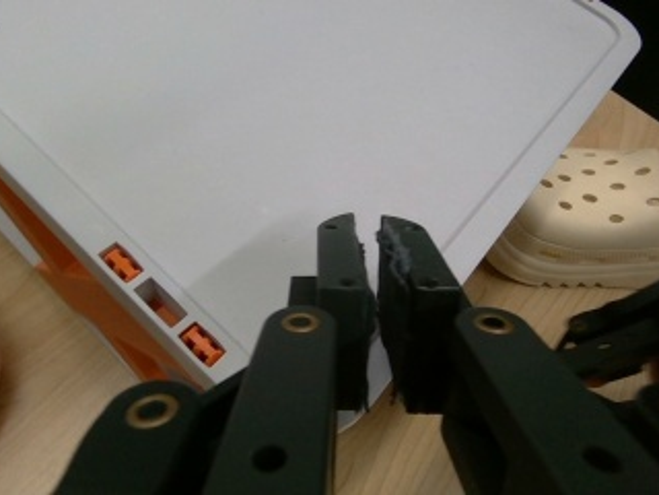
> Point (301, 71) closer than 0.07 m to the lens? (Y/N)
N
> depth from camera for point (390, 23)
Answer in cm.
Estimated at 17.2 cm.
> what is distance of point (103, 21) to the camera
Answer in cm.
Its depth is about 13.9 cm.
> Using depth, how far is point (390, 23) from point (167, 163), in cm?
approx 10.7 cm
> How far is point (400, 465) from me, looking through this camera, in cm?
Somewhere near 25.4 cm.
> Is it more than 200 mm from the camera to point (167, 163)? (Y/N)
N
